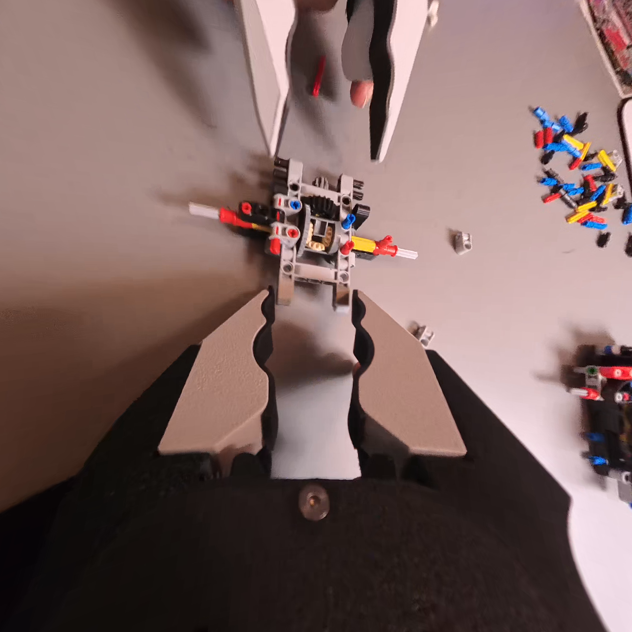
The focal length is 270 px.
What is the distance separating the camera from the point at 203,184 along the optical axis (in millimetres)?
155

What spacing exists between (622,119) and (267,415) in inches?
17.57

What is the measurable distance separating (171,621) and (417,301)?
0.585ft

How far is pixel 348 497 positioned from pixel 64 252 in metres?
0.169

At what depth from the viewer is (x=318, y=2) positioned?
16.1cm

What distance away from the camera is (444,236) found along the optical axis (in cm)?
19.5

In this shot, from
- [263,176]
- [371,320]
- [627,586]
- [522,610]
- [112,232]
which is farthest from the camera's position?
[627,586]

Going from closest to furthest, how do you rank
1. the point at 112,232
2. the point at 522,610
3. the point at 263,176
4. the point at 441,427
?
the point at 522,610
the point at 441,427
the point at 112,232
the point at 263,176

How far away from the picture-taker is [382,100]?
0.139m

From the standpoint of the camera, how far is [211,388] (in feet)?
0.252

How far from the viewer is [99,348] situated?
131 millimetres

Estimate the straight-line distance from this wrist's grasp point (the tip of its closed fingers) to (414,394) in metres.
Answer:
0.090

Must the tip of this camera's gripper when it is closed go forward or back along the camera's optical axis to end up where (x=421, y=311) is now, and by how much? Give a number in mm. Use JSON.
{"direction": "forward", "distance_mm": 29}

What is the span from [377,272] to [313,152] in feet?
0.297

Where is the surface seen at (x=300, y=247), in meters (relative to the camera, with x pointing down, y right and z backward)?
(-0.037, -0.009, -0.143)

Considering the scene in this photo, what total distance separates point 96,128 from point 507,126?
30.3 centimetres

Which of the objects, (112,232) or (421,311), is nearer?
(112,232)

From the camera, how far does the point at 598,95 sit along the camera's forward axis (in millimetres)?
269

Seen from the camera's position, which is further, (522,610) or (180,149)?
(180,149)

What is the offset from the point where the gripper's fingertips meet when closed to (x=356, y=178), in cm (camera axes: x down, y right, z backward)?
(-8.0, 2.8, -3.0)

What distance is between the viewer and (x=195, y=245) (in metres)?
0.149

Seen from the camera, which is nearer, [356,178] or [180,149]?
[180,149]

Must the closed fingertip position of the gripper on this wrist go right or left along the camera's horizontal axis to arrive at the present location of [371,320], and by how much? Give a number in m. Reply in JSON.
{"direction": "right", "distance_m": 0.023}

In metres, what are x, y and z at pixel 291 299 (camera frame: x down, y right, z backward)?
(-0.009, -0.013, -0.139)

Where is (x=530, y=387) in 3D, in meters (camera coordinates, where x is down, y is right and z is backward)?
(0.053, 0.158, -0.196)

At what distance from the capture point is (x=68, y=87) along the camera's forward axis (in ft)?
0.472

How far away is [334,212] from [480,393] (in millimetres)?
157
